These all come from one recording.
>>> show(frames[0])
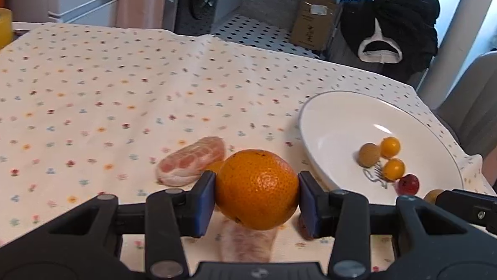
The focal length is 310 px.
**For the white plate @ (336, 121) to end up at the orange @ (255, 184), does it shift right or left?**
left

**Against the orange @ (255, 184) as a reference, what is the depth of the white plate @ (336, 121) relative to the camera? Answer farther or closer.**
farther

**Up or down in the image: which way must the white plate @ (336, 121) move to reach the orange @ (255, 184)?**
down

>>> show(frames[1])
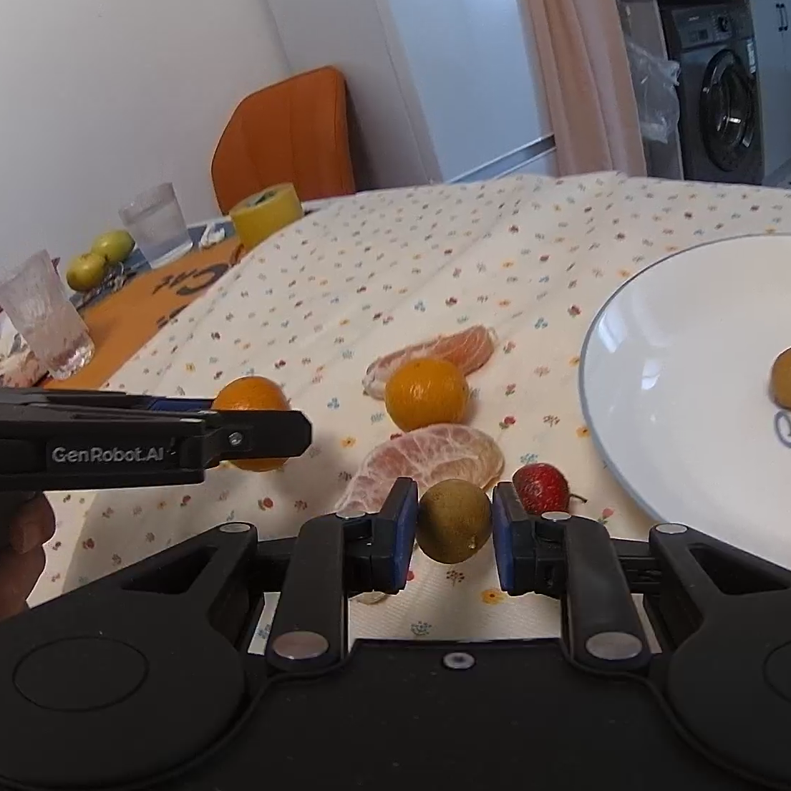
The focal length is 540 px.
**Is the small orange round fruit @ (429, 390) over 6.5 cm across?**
nope

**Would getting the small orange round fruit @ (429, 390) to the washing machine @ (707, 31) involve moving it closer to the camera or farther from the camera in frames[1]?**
farther

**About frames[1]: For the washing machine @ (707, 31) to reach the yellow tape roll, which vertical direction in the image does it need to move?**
down

